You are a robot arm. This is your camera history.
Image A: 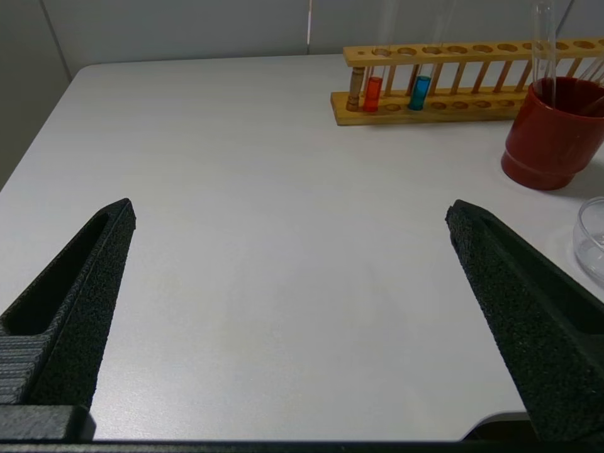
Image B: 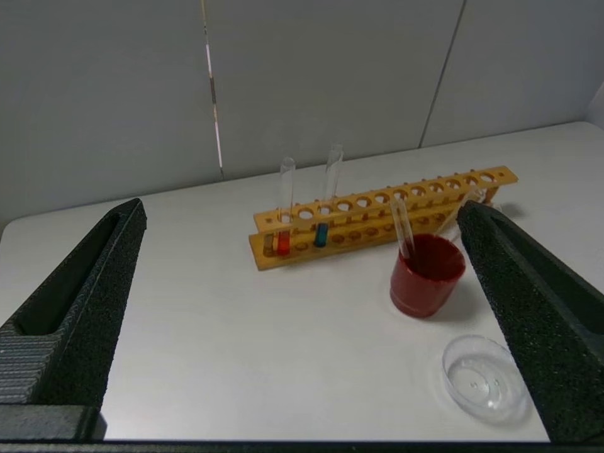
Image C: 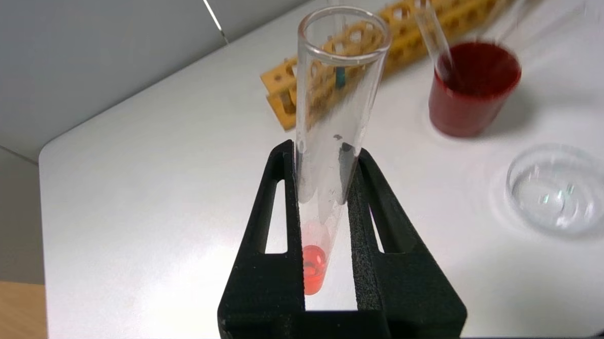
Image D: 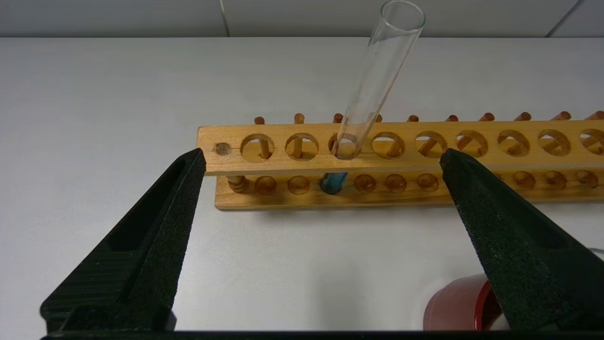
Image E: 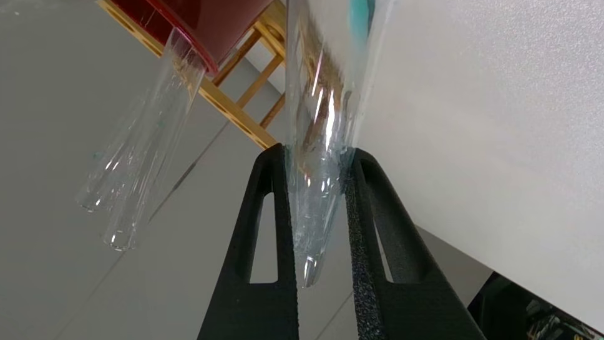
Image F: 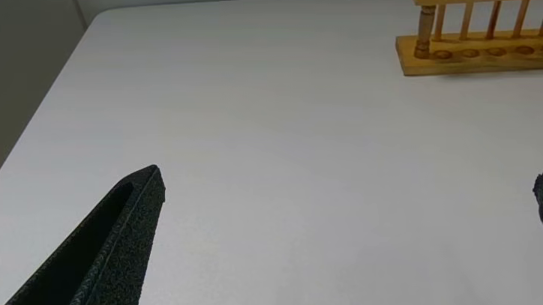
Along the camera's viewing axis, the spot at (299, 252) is 352mm out.
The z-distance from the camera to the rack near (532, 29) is 531mm.
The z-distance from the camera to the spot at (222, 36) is 607mm.
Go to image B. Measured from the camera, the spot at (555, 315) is 87mm away.
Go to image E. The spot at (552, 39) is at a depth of 160mm.
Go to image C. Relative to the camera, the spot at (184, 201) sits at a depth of 459mm.
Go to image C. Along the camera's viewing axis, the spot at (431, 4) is 401mm out.
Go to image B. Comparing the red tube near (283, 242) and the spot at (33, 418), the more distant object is the red tube near (283, 242).
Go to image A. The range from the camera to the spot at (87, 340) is 86mm.
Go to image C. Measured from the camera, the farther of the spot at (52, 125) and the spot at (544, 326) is the spot at (52, 125).
